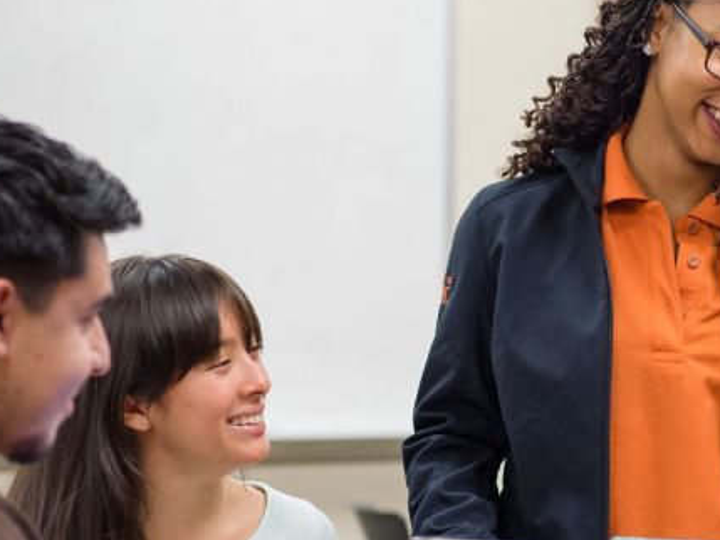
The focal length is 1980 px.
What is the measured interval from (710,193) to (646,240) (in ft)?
0.33

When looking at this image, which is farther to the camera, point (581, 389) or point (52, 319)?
point (581, 389)

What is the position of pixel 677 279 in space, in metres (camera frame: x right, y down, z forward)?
(0.36, 0.01, 2.21)

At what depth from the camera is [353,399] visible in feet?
15.3

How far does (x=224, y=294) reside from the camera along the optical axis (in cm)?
250

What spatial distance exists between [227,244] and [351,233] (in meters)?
0.33

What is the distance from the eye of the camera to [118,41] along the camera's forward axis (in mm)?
4352

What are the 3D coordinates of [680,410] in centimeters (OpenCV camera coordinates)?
(35, 15, 216)

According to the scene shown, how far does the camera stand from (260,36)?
4.54m

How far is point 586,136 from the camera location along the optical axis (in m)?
2.33

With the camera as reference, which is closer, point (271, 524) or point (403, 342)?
point (271, 524)

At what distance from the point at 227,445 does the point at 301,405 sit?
7.03 ft

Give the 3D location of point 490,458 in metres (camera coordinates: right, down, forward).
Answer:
(0.15, 0.22, 2.28)

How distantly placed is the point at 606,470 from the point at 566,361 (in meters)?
0.13

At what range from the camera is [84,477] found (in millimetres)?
2406

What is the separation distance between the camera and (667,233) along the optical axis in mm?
2227

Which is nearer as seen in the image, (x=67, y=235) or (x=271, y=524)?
(x=67, y=235)

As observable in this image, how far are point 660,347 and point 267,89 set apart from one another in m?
2.49

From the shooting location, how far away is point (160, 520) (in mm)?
2456

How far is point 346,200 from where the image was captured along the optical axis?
4.66 meters

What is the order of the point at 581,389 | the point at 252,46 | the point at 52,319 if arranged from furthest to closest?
the point at 252,46 > the point at 581,389 > the point at 52,319

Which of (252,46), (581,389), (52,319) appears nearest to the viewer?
(52,319)

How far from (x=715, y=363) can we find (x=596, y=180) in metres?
0.26
